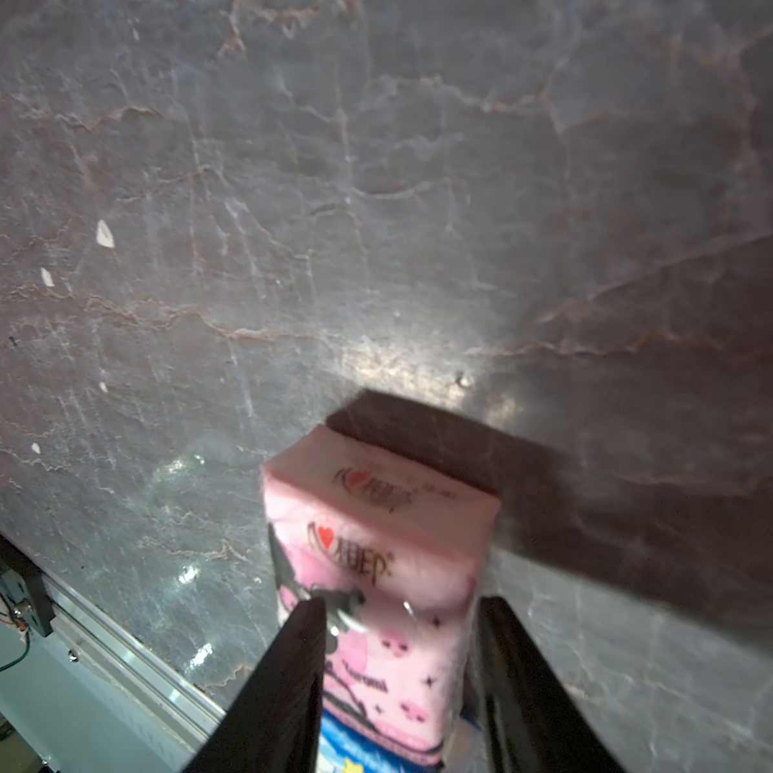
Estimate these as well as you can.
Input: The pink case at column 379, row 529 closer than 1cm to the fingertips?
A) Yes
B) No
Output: B)
